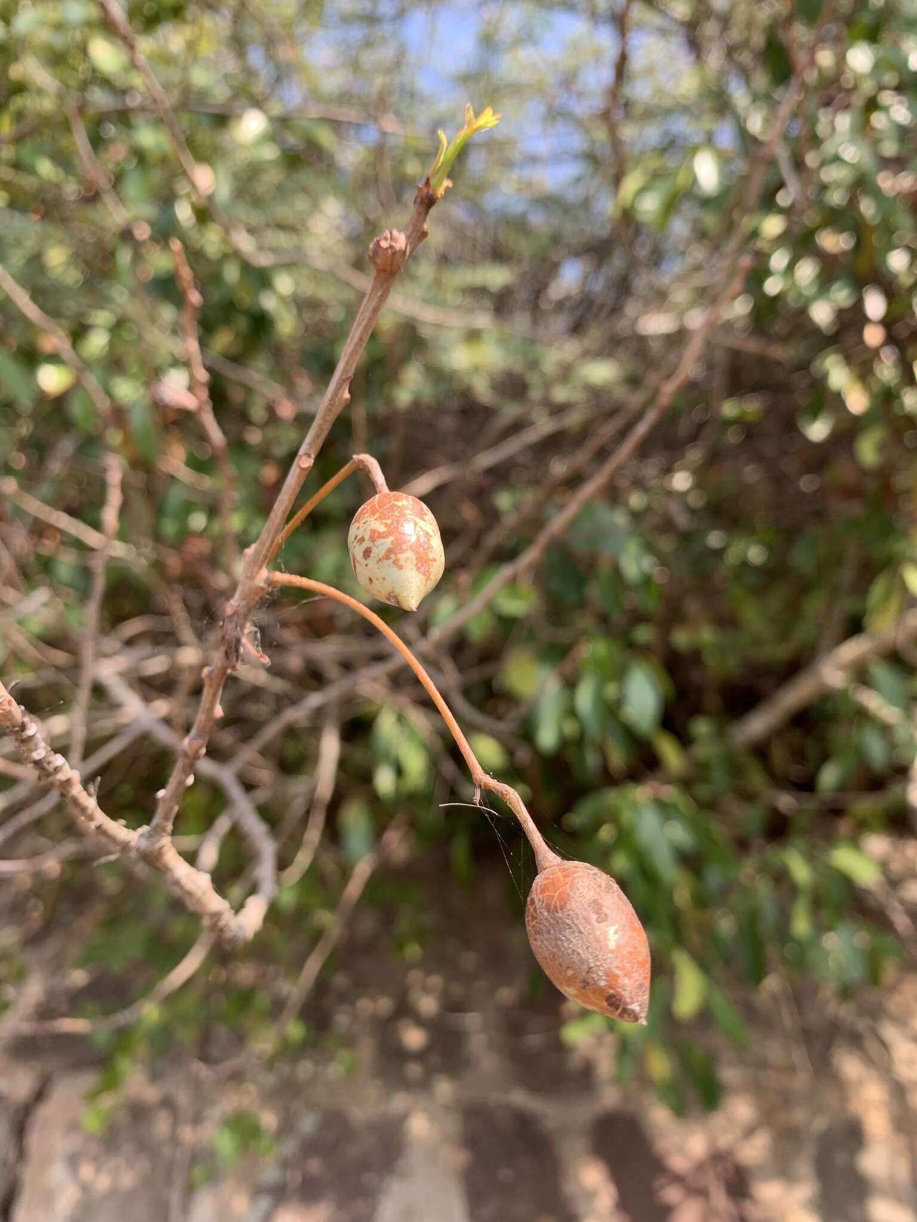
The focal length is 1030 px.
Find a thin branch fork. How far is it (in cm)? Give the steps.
Pixel: (261, 550)
Edge pixels: (148, 838), (422, 188)
Size in pixels = sqrt((422 - 148)**2 + (838 - 188)**2) = 705 px
Physical size ~ 13.4 cm
Distance from the camera = focal length * physical size / size in pixels = 1030 * 13.4 / 705 = 19.6 cm
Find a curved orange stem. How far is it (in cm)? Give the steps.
Pixel: (440, 705)
Edge pixels: (294, 573), (557, 859)
Size in pixels = sqrt((557 - 294)**2 + (859 - 573)**2) = 389 px
Physical size ~ 7.2 cm
Distance from the camera = focal length * physical size / size in pixels = 1030 * 7.2 / 389 = 19.1 cm
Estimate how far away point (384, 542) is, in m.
0.188
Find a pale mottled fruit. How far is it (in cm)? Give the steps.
Pixel: (590, 940)
Edge pixels: (547, 867), (637, 1022)
Size in pixels = sqrt((637 - 547)**2 + (1022 - 867)**2) = 179 px
Physical size ~ 3.3 cm
Distance from the camera = focal length * physical size / size in pixels = 1030 * 3.3 / 179 = 19.0 cm
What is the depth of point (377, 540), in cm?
18.9
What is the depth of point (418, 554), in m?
0.189
